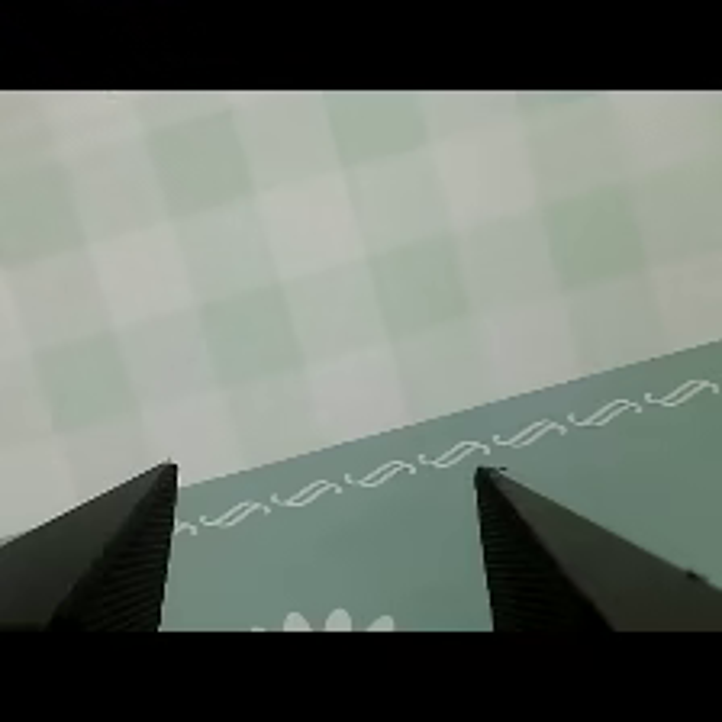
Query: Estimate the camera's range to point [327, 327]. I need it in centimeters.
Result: Roughly 34.2 cm from the viewpoint.
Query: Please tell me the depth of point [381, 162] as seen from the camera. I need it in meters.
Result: It's about 0.331 m away.
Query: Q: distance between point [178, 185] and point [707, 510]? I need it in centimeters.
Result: My estimate is 27.5 cm.
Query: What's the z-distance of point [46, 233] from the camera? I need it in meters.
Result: Maybe 0.339 m.
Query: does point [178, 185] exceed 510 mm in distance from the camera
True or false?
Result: False
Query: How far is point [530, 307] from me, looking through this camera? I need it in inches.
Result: 13.3 in from the camera.
